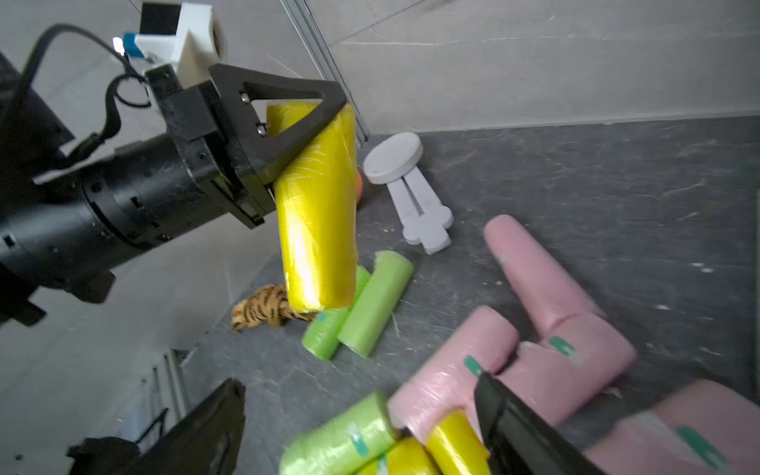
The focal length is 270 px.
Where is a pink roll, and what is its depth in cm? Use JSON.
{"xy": [479, 348], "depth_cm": 25.3}
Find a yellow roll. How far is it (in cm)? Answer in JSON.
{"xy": [315, 187], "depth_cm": 15.3}
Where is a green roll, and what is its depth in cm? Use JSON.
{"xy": [370, 312], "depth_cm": 34.8}
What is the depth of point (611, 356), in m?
0.205
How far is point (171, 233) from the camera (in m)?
0.157
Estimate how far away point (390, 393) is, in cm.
31.2
